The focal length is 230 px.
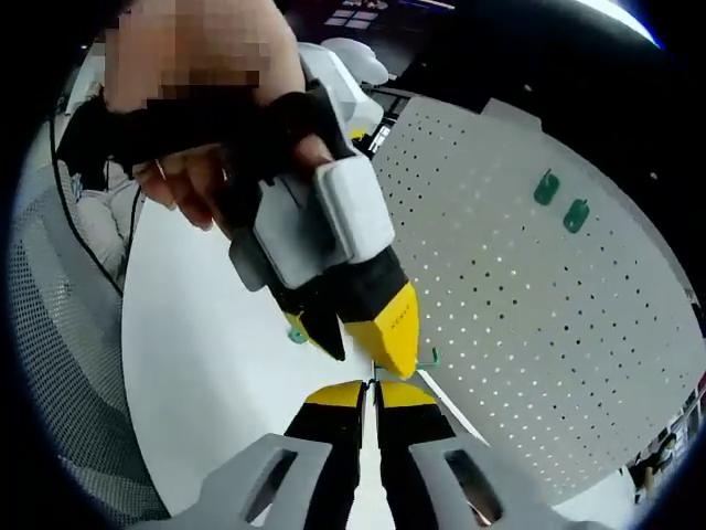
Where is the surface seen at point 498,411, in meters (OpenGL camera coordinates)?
(0.184, -0.196, -0.245)

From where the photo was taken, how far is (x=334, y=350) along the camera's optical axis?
0.12m

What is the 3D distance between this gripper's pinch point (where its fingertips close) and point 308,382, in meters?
0.14

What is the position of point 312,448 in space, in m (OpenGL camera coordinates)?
(-0.015, -0.050, -0.050)

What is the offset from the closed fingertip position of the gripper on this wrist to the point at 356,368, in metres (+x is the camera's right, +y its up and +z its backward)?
(-0.024, -0.071, -0.158)

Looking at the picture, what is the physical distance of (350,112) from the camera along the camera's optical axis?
92mm

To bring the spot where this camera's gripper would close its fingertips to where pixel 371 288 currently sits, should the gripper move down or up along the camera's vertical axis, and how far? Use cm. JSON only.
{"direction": "up", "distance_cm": 4.8}

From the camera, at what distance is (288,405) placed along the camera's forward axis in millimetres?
195

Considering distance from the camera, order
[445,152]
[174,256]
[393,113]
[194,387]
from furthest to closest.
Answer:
[393,113], [445,152], [174,256], [194,387]

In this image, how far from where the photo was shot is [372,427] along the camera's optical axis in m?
0.22

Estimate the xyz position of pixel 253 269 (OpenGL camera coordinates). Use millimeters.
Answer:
(-52, 1, -98)

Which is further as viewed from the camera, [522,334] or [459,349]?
[459,349]

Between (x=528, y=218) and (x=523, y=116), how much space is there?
3.11 meters

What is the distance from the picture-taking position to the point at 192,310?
0.693ft

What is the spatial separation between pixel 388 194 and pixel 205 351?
1.164 feet

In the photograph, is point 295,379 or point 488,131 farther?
point 488,131

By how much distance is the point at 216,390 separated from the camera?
0.16 m

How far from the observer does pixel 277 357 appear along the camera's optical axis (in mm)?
236

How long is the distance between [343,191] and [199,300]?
25.5cm

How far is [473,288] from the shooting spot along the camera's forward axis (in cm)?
28.8

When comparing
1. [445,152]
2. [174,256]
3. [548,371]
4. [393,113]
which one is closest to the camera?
[548,371]

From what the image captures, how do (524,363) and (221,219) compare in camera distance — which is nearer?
(221,219)

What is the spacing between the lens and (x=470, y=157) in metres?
0.28

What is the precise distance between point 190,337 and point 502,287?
37.0cm

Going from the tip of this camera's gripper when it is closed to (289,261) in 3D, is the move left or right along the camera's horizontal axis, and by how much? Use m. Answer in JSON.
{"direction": "left", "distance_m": 0.041}

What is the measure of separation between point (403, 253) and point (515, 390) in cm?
26.7

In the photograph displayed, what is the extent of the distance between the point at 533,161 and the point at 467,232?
0.14 m
